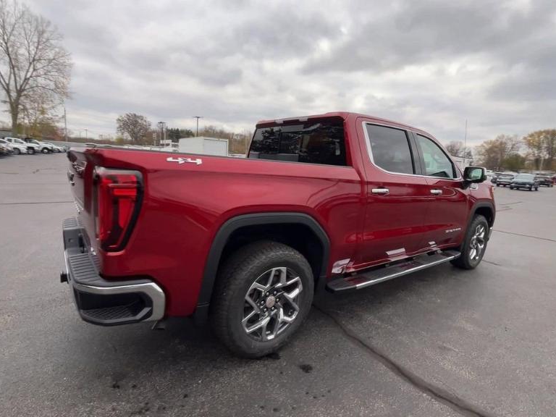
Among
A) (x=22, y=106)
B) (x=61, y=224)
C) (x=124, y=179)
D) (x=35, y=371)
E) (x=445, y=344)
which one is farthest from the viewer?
(x=22, y=106)

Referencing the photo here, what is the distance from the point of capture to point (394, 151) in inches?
136

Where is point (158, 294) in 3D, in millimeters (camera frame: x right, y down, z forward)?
(-710, 511, 1958)

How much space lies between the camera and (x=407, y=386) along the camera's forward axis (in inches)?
90.0

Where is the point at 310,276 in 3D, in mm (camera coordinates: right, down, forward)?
(252, 532, 2603)

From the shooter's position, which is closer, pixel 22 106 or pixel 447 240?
pixel 447 240

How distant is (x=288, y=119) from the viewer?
361 centimetres

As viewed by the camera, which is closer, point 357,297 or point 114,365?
point 114,365

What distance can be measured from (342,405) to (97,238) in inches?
71.1

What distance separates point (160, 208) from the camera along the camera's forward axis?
6.16 feet

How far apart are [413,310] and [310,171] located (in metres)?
2.02

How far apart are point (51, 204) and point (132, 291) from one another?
27.2ft

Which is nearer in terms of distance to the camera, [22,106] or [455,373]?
[455,373]

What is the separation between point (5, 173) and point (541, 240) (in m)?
20.7

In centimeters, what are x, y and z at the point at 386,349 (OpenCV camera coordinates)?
(88, 115, 272)

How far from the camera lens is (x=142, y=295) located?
6.30 feet

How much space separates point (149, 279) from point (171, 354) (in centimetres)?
86

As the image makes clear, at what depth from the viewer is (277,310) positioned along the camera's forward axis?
8.25 feet

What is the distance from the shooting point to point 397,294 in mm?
3893

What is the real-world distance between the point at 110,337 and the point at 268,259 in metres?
1.49

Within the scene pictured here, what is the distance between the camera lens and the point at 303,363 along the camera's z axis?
248cm

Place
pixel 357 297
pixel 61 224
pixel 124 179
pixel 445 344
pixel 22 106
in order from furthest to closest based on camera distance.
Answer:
pixel 22 106 → pixel 61 224 → pixel 357 297 → pixel 445 344 → pixel 124 179

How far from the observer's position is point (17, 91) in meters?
42.1
